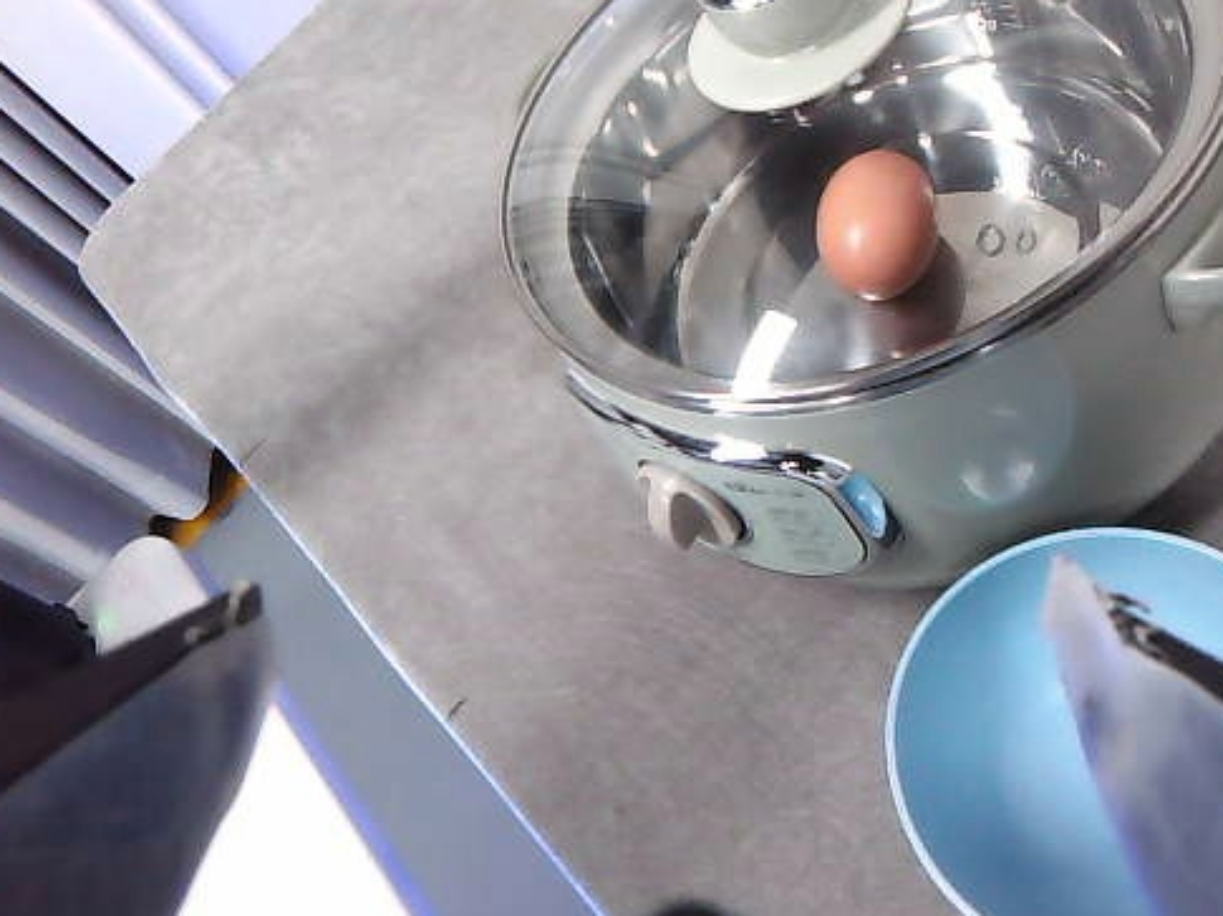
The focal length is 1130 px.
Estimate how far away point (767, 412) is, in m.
0.309
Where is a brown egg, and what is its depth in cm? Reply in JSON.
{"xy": [878, 223], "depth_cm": 38.1}
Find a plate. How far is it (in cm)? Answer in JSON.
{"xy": [994, 765], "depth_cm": 34.5}
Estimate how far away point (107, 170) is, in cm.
119.9
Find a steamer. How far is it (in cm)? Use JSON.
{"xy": [931, 402], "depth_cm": 29.6}
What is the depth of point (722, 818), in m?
0.392
